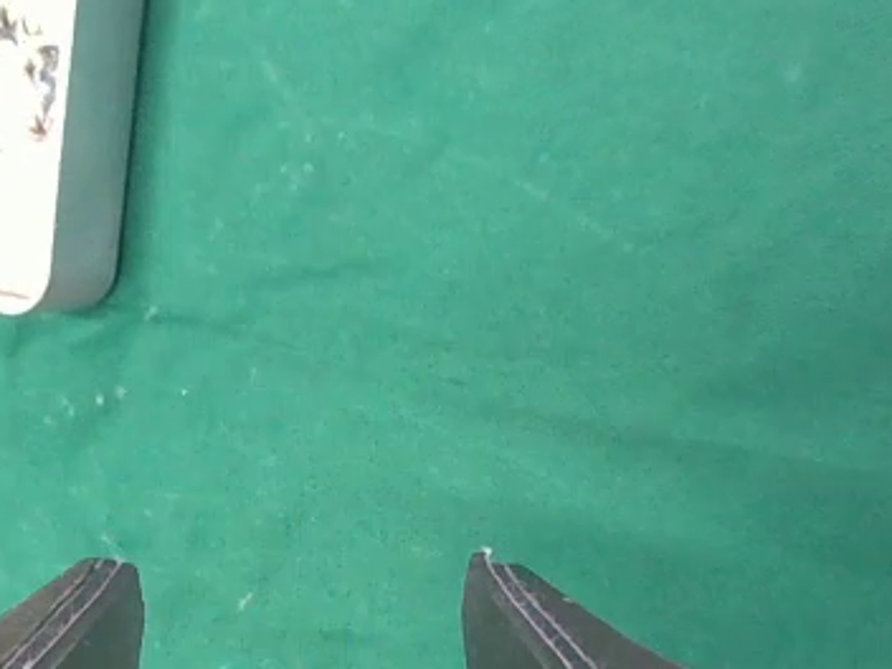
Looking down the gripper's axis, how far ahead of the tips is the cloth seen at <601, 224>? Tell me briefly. 9.5 centimetres.
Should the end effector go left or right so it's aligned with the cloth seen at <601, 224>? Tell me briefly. Pretty sure it's right.
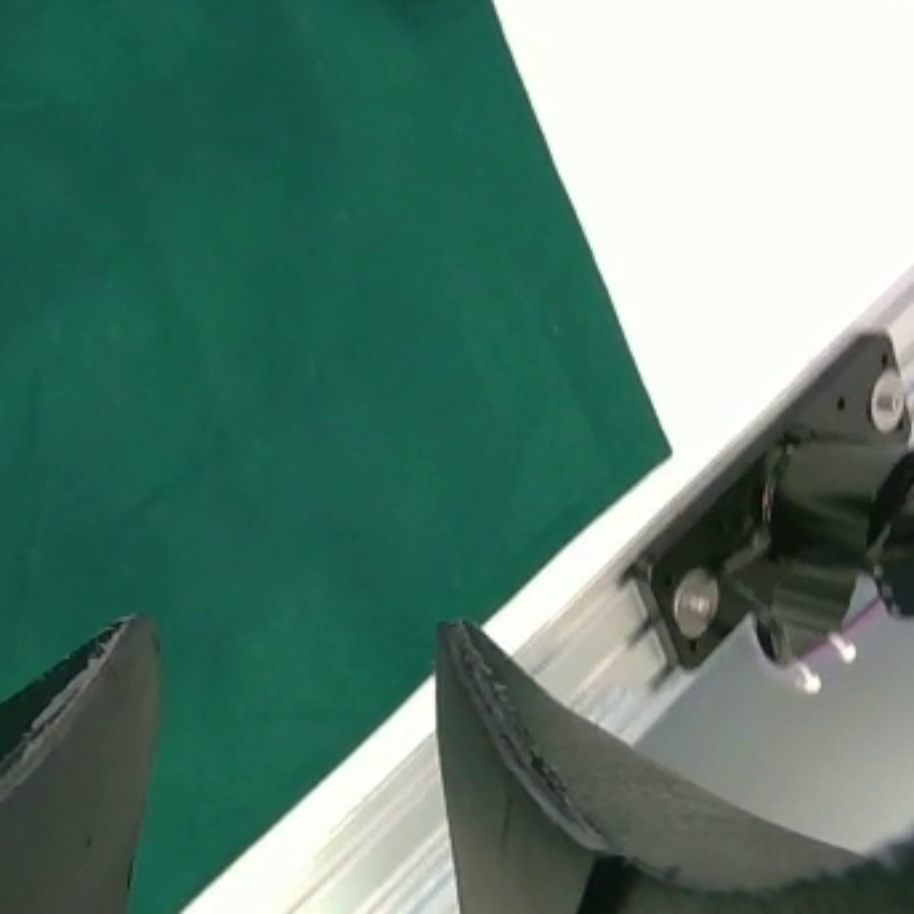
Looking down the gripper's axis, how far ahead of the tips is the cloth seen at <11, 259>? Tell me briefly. 16.1 centimetres.
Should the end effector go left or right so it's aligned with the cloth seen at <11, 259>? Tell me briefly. Pretty sure it's left.
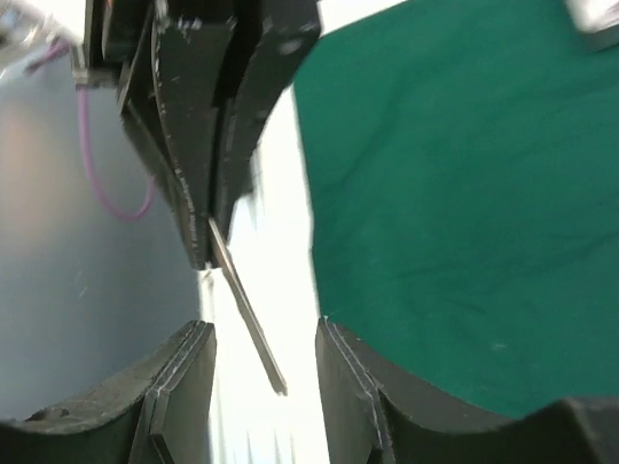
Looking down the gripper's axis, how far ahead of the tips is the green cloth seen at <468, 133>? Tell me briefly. 28.3 centimetres.
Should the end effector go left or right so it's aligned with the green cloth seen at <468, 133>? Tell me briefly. Pretty sure it's right.
